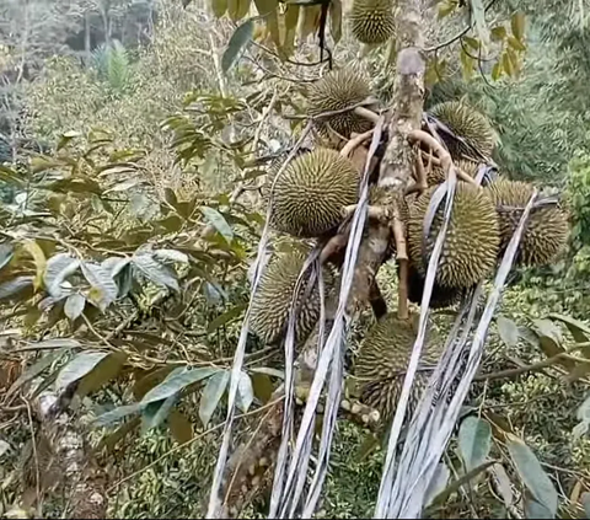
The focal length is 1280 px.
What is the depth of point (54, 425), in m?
3.021
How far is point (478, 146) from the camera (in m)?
3.095
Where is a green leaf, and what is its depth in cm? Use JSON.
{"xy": [532, 473], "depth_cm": 240.9}
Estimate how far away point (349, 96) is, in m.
3.091
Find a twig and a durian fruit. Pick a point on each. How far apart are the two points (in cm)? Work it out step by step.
Twig: at (191, 441), depth ~ 265.8 cm
Durian fruit: at (391, 363), depth ~ 268.2 cm
Offset across the image ~ 44.9 cm
Depth offset = 268.2 - 265.8 = 2.4 cm
Total distance = sqrt(offset across the image**2 + depth offset**2) = sqrt(44.9**2 + 2.4**2) = 45.0 cm
